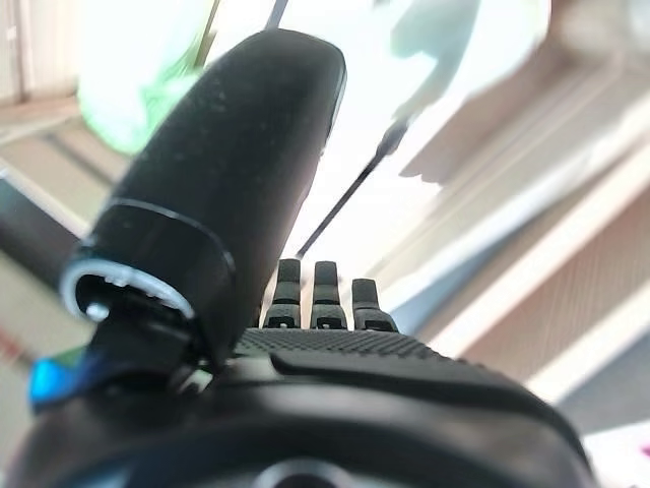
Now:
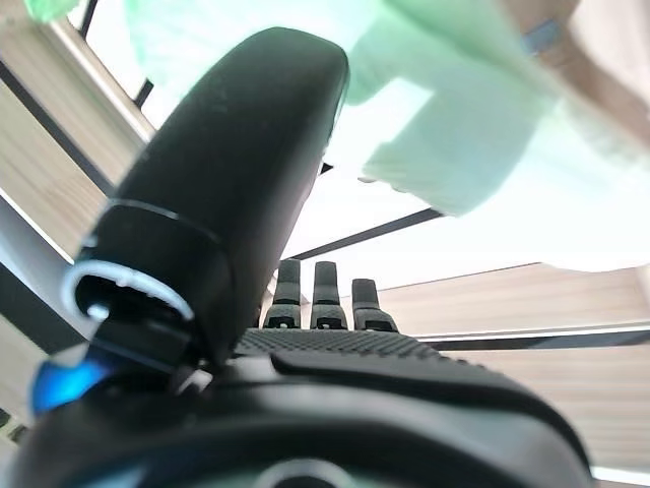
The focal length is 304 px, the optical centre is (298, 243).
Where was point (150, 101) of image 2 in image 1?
hidden
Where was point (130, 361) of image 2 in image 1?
on the gripper
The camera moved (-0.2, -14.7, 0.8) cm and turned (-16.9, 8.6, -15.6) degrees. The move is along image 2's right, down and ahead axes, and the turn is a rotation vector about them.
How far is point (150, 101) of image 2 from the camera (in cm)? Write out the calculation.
Same point in image 1: hidden, so can't triangulate
Depth by eye ≈ 31.3 cm
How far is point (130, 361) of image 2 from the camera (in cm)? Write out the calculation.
Same point in image 1: it moves with the camera, so can't triangulate
Depth by eye ≈ 5.1 cm
